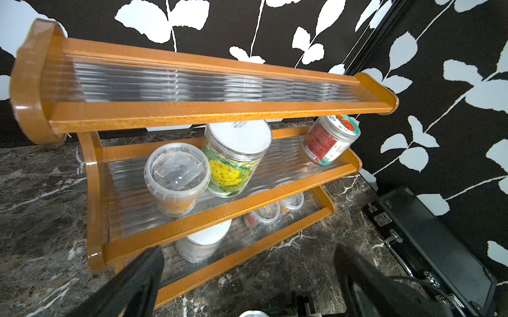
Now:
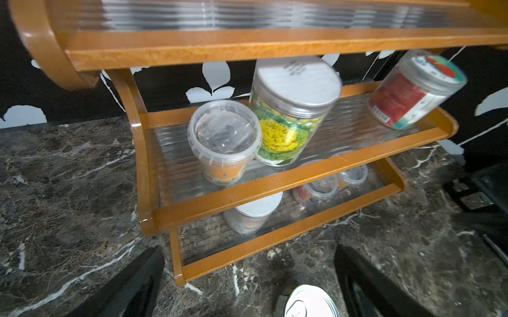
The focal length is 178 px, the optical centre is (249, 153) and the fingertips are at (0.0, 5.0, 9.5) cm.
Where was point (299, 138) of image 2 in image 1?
[241, 175]
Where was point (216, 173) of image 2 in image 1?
[169, 206]
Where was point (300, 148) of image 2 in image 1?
[245, 182]
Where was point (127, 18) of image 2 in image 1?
[100, 88]
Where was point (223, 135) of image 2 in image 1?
[177, 173]
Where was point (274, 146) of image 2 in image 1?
[222, 181]
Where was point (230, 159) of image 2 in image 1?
[181, 195]
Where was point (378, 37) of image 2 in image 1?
[290, 110]
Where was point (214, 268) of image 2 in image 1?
[162, 302]
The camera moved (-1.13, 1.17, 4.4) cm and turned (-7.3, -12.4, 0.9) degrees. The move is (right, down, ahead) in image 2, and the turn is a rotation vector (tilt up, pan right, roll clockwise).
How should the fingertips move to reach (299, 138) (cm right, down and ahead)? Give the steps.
In image 1: (241, 175)
Lens distortion: small
With the camera's turn undone = (241, 175) rotated by (7.3, 12.4, -0.9) degrees = (280, 152)
Disparity in x = 280 - 299 = -19 px
Pixels from centre = 280 - 249 = 31 px
Depth = (focal length × move right - pixels from centre × move ahead) / disparity = (178 × (-1.13) - 31 × 4.4) / (-19) = (-201.14 - 136.4) / (-19) = -337.54 / (-19) = 17.8 cm
Right of the camera = (x - centre x) × depth / focal length = (299 - 249) × 17.8 / 178 = 5.0 cm
Down from the camera = (y - centre y) × depth / focal length = (138 - 153) × 17.8 / 178 = -1.5 cm
From the fingertips = (right, down, depth) - fingertips = (5.0, -1.5, 17.8) - (0.0, 5.0, 9.5) = (5.0, -6.5, 8.3) cm
Would the fingertips close on that exact spot? no
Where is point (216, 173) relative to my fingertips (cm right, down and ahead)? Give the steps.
In image 1: (169, 206)
Lens distortion: small
With the camera's turn undone = (169, 206) rotated by (7.3, 12.4, -0.9) degrees = (214, 180)
Disparity in y = 180 - 173 = 7 px, too small to triangulate
Depth by eye ≈ 17.3 cm
Right of the camera ≈ -3.2 cm
Down from the camera ≈ 1.7 cm
From the fingertips = (right, down, depth) - fingertips = (-3.2, 1.7, 17.3) - (0.0, 5.0, 9.5) = (-3.2, -3.3, 7.8) cm
Would the fingertips close on that exact spot? no
